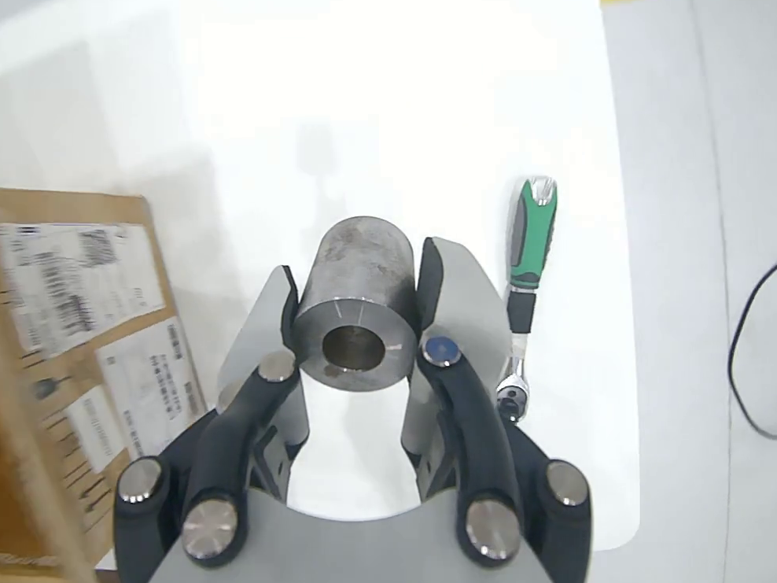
Operator: Out of the green handle seen at <539, 196> and the metal cylinder seen at <358, 314>, which is closer in?
Robot: The metal cylinder.
Operator: would the metal cylinder seen at <358, 314> be more than 60 millimetres across
Robot: Nope.
Operator: The green handle seen at <539, 196> or the metal cylinder seen at <358, 314> bigger?
Robot: The green handle.
